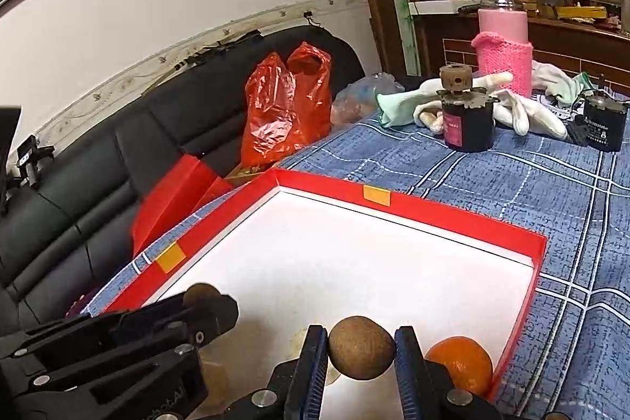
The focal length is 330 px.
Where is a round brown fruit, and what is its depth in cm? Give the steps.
Location: (360, 345)
Opposite edges: (331, 330), (387, 367)
Apparent span = √((387 − 331)² + (367 − 330)²) = 67 px
Physical span ≈ 2.4 cm
Distance = focal length × physical span ÷ apparent span = 330 × 2.4 ÷ 67 = 11.8 cm
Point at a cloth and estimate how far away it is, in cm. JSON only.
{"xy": [616, 272], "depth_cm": 18.0}
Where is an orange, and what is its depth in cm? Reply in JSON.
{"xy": [464, 356], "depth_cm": 13.6}
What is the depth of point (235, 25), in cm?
109.5
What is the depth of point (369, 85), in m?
1.028
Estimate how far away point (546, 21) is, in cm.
75.6
